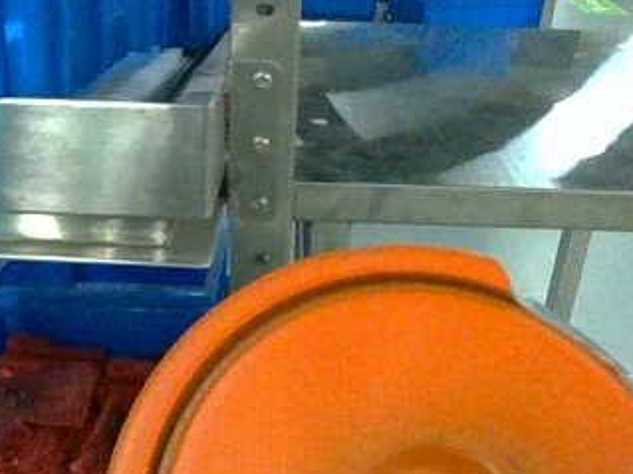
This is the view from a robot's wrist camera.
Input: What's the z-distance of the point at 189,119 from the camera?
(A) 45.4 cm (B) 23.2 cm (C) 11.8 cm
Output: A
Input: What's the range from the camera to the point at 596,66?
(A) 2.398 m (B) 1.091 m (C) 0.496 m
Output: B
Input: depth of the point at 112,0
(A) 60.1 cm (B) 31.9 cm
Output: A
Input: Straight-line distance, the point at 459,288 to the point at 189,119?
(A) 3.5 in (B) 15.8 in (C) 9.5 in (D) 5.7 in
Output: B
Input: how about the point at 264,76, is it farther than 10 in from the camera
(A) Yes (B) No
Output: A
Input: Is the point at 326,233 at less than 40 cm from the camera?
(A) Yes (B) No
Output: B
